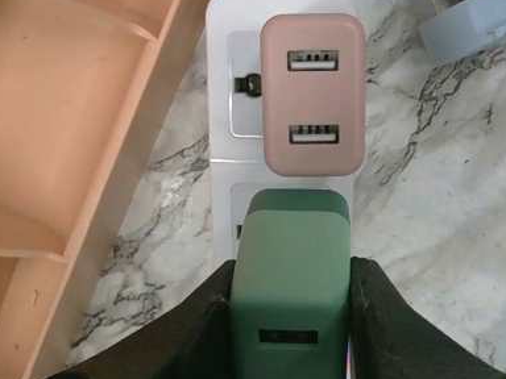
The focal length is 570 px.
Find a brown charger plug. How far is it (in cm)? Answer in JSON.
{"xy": [312, 44], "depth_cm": 13.7}
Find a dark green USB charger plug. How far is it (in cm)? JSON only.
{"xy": [289, 294], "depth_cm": 11.7}
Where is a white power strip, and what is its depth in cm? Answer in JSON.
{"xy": [243, 7], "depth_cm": 17.9}
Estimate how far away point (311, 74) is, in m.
0.138
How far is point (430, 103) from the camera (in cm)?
21.4
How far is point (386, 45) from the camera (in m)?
0.210
